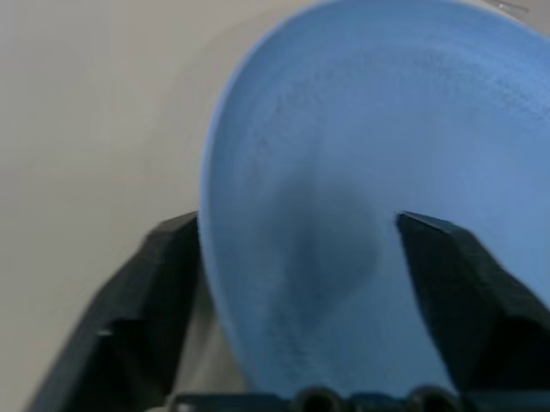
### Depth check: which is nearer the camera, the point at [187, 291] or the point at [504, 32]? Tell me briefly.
The nearer one is the point at [187, 291].

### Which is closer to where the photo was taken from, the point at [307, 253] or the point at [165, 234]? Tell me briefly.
The point at [165, 234] is closer to the camera.

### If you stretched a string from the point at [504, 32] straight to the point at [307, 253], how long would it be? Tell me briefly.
My estimate is 14.4 cm.

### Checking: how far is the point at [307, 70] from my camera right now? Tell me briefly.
12.7 cm.

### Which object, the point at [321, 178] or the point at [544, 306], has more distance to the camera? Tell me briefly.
The point at [321, 178] is farther.

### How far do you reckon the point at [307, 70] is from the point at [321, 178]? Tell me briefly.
It's about 4.2 cm.

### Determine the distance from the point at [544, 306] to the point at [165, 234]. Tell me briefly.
7.9 cm or so.

